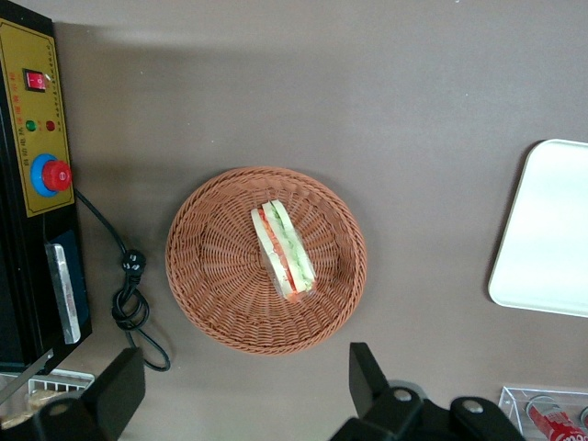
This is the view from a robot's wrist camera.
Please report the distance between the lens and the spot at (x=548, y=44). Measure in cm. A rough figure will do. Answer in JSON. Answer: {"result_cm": 48}
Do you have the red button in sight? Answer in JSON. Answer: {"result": true}
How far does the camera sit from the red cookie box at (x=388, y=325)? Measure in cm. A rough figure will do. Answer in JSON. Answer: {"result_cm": null}
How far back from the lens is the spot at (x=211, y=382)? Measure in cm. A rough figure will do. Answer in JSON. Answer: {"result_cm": 64}
